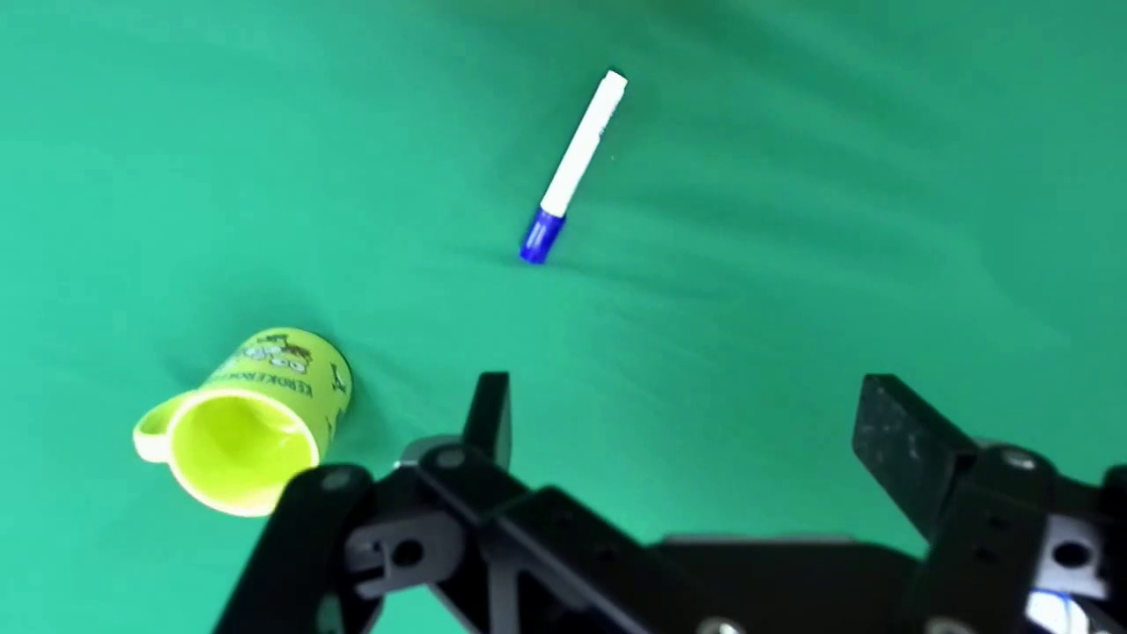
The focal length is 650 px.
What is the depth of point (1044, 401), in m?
0.528
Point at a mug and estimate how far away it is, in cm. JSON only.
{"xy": [240, 432], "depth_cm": 44.6}
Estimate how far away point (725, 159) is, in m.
0.434
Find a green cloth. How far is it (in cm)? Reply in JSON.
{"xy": [279, 157], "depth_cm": 41.2}
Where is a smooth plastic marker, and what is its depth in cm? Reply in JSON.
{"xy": [546, 227], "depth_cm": 43.0}
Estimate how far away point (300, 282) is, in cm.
44.3
